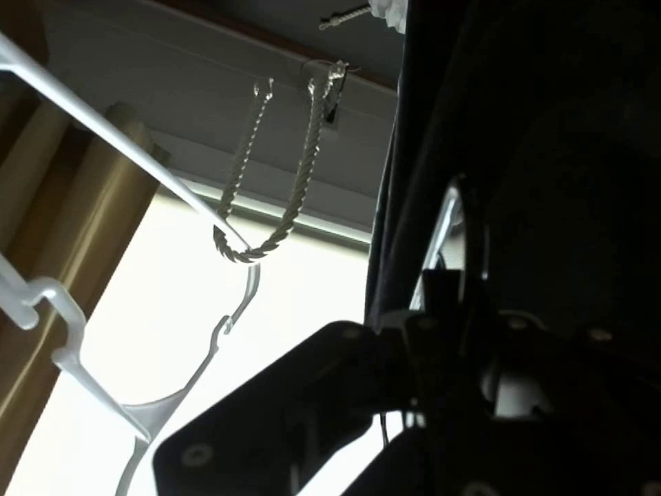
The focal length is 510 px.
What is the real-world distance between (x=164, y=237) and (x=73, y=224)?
0.29 metres

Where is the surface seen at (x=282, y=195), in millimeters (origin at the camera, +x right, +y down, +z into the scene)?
(-139, -154, 1480)

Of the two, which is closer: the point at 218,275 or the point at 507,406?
the point at 507,406

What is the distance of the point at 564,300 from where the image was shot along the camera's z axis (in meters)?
0.43

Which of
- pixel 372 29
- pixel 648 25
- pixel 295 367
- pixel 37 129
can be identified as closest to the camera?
pixel 295 367

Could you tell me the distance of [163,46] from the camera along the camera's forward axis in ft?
5.36

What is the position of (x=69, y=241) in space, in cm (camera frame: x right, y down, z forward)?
(-51.7, -1.3, 102.4)

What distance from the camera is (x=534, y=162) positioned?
47.7 cm

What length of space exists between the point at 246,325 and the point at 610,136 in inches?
40.10

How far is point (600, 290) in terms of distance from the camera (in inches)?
16.74

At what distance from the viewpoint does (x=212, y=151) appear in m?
1.47

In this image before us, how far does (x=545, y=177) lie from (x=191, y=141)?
3.971ft

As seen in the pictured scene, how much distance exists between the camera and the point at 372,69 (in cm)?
139.7

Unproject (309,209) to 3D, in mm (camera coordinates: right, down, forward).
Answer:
(-61, -113, 1503)

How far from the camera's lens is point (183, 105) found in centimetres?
154.8

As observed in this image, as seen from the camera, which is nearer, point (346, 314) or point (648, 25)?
point (648, 25)

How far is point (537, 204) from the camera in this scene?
463mm

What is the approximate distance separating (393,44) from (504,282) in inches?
40.19

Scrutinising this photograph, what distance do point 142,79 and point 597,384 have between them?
5.441 ft

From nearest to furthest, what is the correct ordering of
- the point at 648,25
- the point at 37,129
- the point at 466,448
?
1. the point at 466,448
2. the point at 648,25
3. the point at 37,129

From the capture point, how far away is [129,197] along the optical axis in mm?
1192

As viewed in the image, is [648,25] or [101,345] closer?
[648,25]

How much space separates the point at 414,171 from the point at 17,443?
0.94 m
